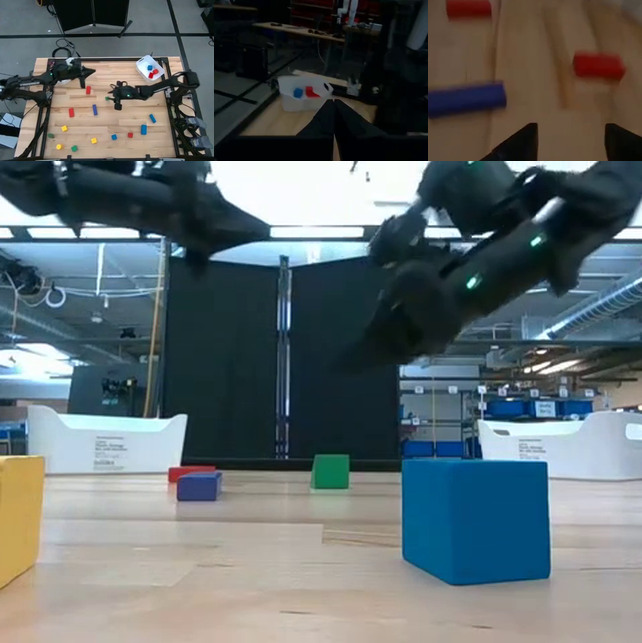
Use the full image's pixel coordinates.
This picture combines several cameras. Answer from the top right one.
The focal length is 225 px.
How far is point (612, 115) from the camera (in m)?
0.245
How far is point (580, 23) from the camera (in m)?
0.348
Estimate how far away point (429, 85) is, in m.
0.236
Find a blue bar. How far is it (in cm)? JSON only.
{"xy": [465, 98], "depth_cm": 21.6}
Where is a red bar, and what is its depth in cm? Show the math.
Location: (598, 64)
Opposite edges: (572, 62), (626, 69)
Span in the image = sqrt((626 - 572)^2 + (69 - 62)^2) = 54 px
Actual span: about 6.6 cm
Depth = focal length * actual span / span in the image = 225 * 6.6 / 54 = 27.5 cm
